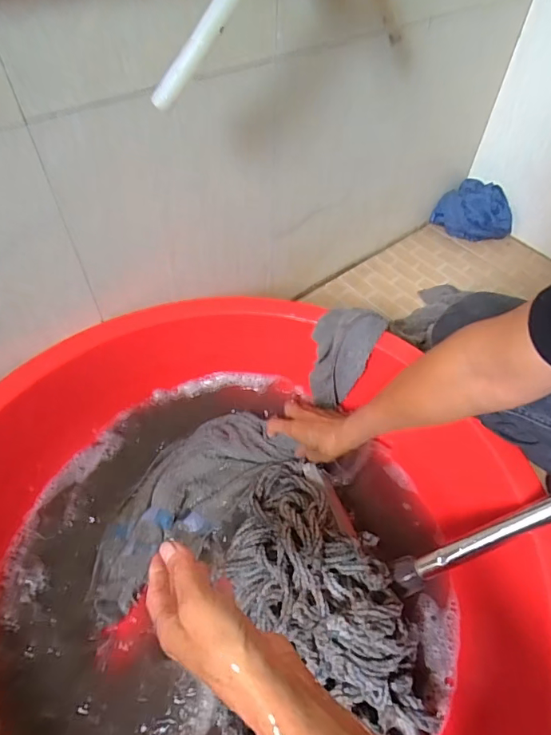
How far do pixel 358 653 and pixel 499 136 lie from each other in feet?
3.520

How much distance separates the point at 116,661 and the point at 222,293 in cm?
52.6

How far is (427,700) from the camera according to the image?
1.643 feet

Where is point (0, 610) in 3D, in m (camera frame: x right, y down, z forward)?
(-0.312, 0.278, 0.538)

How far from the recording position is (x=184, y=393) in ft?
2.351

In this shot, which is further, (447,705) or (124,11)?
(447,705)

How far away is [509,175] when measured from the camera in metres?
1.056

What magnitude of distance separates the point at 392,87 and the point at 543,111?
0.377 metres

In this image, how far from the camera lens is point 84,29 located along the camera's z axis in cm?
40.3

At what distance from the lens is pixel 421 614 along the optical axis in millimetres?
551

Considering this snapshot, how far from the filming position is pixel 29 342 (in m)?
0.583

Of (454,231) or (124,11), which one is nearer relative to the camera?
(124,11)

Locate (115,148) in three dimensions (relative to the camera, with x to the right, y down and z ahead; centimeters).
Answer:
(-17.1, -23.6, 49.9)

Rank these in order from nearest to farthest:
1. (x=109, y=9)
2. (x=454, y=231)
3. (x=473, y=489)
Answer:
1. (x=109, y=9)
2. (x=473, y=489)
3. (x=454, y=231)

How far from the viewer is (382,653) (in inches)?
17.05

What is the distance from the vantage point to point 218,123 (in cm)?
57.3

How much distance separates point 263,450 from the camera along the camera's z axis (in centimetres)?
66.0

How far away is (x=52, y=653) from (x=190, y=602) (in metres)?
0.348

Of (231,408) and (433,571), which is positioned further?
(231,408)

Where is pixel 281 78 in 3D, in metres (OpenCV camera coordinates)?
(0.009, -0.369, 0.585)

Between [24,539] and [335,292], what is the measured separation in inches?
26.23

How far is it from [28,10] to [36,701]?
647mm

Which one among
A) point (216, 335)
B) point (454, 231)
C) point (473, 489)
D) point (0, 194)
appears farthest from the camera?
point (454, 231)
